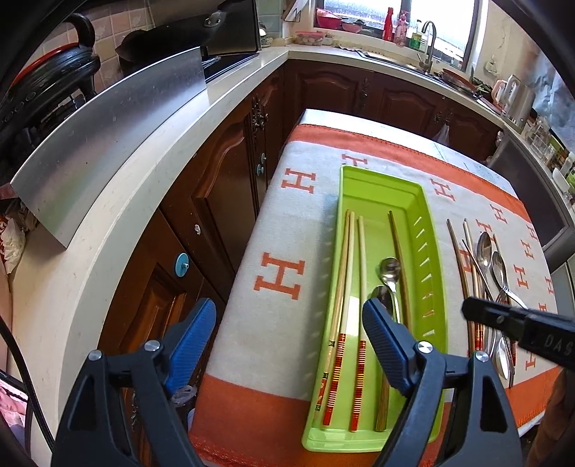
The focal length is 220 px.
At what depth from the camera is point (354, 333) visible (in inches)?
7.71

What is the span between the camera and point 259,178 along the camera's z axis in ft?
2.234

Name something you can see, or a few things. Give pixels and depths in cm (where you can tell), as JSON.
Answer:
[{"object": "fork", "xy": [490, 343]}, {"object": "kitchen counter", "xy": [151, 172], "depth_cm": 17.9}, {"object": "lime green tray", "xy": [381, 187], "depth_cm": 27.1}, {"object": "steel splash panel", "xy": [119, 129], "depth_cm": 16.5}]

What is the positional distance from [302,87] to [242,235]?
26.80 inches

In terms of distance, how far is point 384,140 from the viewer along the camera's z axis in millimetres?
395

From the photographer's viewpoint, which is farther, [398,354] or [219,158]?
[219,158]

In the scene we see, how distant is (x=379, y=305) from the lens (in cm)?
10.1

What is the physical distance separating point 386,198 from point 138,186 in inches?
11.75

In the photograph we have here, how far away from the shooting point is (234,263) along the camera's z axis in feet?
1.858

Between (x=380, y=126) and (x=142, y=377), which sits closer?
(x=142, y=377)

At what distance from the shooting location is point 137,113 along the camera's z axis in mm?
183

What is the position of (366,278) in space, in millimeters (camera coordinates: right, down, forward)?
(88, 39, 228)

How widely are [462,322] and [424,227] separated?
0.133 metres

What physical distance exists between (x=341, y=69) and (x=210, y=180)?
73.6 cm

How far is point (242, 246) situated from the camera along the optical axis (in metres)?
0.628

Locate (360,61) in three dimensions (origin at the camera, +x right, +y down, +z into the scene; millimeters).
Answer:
(289, -710, 607)

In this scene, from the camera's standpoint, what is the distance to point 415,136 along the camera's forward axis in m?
0.439

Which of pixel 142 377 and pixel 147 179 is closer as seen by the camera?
pixel 142 377
